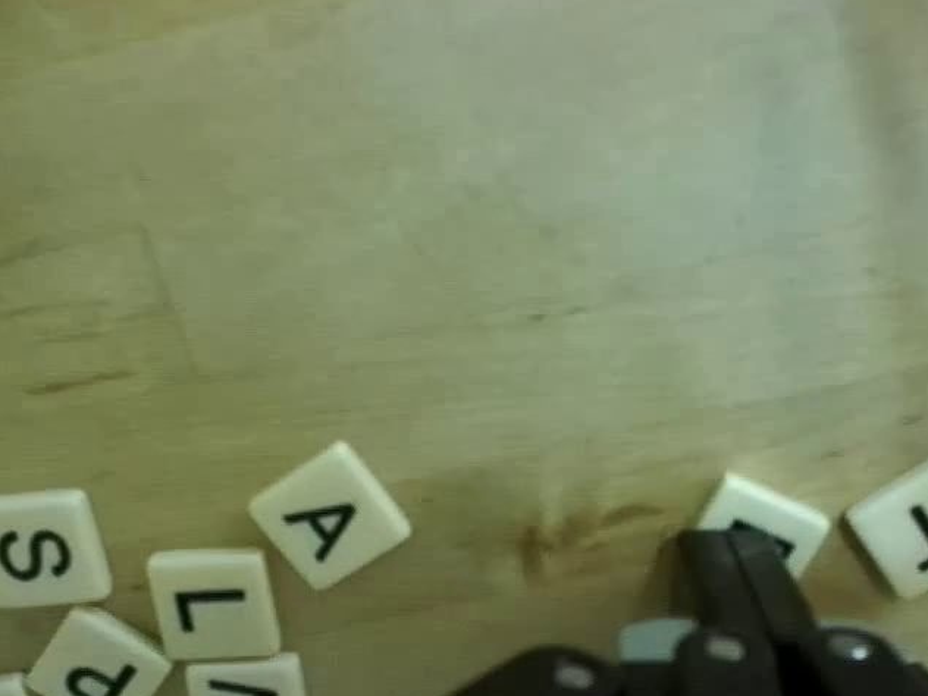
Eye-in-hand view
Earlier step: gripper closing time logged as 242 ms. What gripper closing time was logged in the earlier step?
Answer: 242 ms
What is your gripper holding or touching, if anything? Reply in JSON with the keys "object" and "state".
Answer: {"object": "off-white letter tile", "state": "fingertips at the tile, grasp not clear"}
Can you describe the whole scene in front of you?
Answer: A pale wooden surface fills the view, mostly bare in the upper part. Several off-white tiles with black letters lie scattered along the lower part, at various angles. Dark gripper fingers reach in from the lower right, over one of the tiles.
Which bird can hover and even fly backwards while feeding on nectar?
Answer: The hummingbird
To grasp the block at (x=329, y=516), what opening width is needed?
Answer: About 2.0 cm across.
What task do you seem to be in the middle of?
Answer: Picking up or arranging letter tiles
